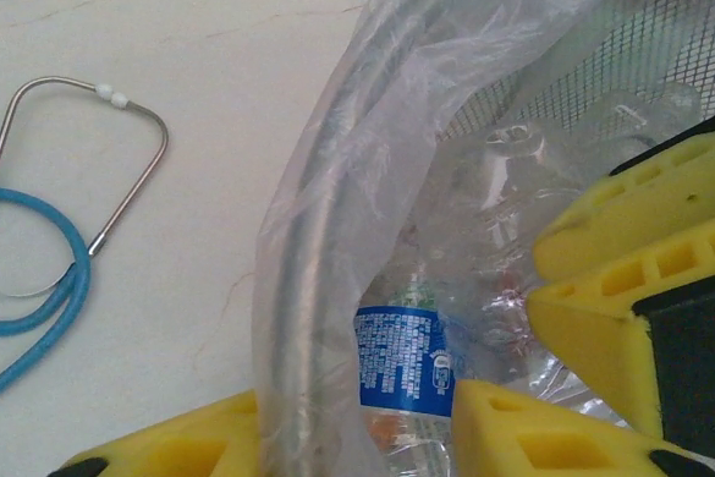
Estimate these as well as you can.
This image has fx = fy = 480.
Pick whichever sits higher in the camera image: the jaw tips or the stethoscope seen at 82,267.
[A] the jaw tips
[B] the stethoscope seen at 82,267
B
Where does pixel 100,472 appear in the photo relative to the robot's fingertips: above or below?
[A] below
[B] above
A
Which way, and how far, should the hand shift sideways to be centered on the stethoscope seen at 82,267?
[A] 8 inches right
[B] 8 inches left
B
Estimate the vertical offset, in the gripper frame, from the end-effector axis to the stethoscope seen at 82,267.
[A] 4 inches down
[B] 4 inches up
A
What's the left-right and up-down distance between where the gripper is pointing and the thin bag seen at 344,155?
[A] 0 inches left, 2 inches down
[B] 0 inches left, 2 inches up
B
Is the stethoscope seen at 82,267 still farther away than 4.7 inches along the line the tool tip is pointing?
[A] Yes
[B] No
A
